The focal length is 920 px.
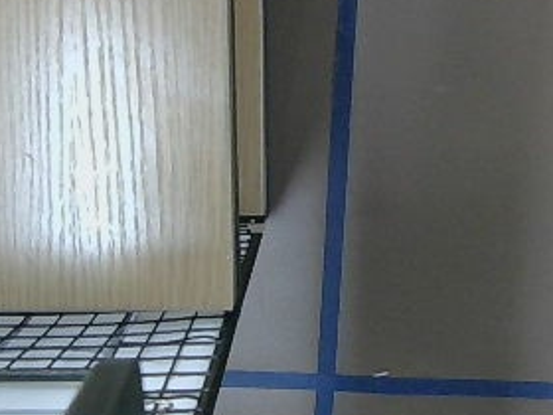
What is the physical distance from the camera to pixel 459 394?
497 mm

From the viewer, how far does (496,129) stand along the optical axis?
0.471 m

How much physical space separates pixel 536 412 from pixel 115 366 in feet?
1.314

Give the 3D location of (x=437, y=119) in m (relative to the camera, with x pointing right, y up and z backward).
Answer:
(0.084, 0.046, -0.471)

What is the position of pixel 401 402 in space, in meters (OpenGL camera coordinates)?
(0.068, -0.105, -0.499)

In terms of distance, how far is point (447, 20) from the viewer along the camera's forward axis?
1.516 ft

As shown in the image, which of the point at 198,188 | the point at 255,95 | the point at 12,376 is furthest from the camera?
the point at 255,95

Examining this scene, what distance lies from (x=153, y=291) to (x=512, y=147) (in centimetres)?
20.1

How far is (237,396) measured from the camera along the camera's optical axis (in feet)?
1.641

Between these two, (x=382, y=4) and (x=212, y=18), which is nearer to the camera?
(x=212, y=18)

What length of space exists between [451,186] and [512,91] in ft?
0.193

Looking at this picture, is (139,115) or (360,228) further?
(360,228)

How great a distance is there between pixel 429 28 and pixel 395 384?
19.1 cm

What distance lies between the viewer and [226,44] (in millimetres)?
387

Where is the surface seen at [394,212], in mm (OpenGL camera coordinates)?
(62, -3, -480)

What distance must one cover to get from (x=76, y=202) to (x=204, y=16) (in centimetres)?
9.5

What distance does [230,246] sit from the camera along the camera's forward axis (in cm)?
40.6

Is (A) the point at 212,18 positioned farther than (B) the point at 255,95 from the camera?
No

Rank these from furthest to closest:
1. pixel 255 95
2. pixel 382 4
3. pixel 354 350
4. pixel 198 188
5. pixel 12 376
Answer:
pixel 354 350 > pixel 382 4 > pixel 255 95 > pixel 198 188 > pixel 12 376

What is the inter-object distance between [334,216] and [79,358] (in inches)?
6.23

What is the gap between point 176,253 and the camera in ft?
1.323

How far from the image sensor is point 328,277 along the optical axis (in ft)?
1.599

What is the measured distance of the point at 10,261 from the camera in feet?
1.304
